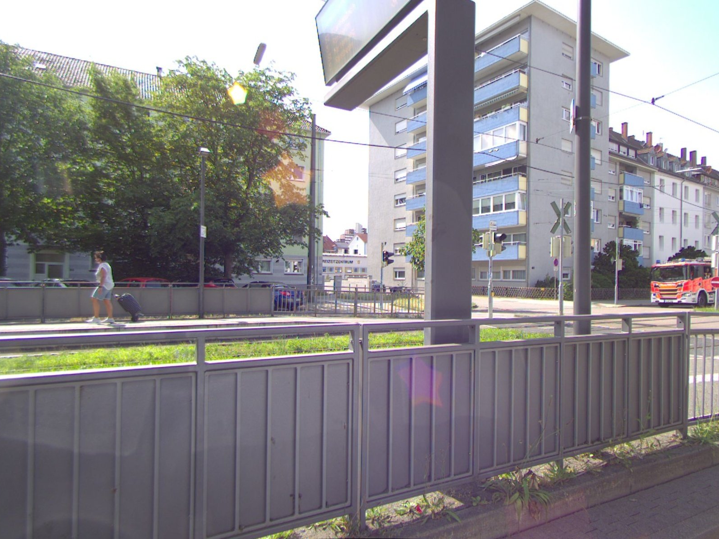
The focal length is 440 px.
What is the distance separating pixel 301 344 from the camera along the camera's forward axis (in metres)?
9.25

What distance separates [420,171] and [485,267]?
1526 inches

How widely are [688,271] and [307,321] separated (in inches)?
911

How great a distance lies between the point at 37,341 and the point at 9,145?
17483 millimetres

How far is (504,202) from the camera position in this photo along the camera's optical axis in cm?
4261

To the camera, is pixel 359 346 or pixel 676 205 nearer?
pixel 359 346

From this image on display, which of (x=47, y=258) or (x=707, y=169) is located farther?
(x=707, y=169)

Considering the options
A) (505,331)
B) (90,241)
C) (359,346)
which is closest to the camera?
(359,346)

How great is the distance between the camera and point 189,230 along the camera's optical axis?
2119 centimetres

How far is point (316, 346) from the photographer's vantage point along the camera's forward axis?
352 inches

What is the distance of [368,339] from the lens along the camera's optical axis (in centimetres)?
990

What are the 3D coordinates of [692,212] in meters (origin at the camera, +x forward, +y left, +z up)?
(56.78, -43.51, 7.20)

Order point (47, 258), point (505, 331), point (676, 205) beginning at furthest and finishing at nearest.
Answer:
point (676, 205) → point (47, 258) → point (505, 331)

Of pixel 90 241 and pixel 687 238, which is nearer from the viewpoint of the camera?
pixel 90 241

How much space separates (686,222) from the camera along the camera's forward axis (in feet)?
181

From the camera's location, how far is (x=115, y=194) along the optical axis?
20.6 m

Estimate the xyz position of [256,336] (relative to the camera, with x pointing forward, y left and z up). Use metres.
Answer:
(10.64, 2.46, -1.55)

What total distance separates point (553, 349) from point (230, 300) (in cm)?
885

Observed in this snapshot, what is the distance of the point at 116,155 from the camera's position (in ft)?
67.3

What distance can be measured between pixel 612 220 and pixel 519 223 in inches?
634

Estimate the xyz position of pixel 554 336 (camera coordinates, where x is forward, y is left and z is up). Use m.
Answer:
(10.41, -4.66, -1.53)

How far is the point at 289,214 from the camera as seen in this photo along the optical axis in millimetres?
21831

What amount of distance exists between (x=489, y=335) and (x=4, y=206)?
20512mm
